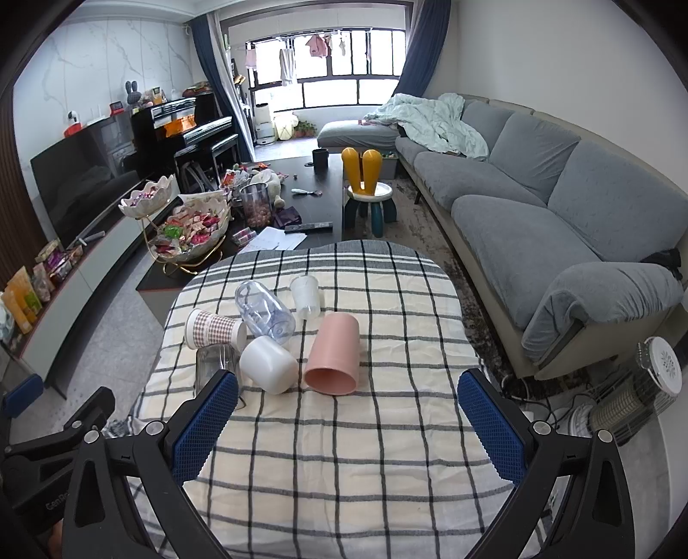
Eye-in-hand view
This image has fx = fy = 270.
Query: Find which of the spot at pixel (435, 462) and the spot at pixel (539, 407) lies farther from the camera.
Result: the spot at pixel (539, 407)
Query: Tell me the distance between the camera and the spot at pixel (182, 229).
Result: 70.7 cm
Query: Which would the camera see as farther away: the spot at pixel (292, 228) or the spot at pixel (400, 401)?
Result: the spot at pixel (292, 228)
Query: Could you estimate how far the spot at pixel (159, 359) is from the camera?
Result: 39.4 cm
Query: How far apart are the spot at pixel (182, 229) and the spot at pixel (435, 462) in real space, point to point?
Result: 87.9 cm
Query: How far from the spot at pixel (539, 407) is the spot at pixel (415, 149)?
Result: 175.1 cm
Query: Roughly how far is the spot at pixel (159, 359) from the spot at pixel (292, 228) in the actual scene?
Result: 57.5 cm
Query: Please verify whether the lens is less than 100 cm from the spot at pixel (415, 149).
Result: no
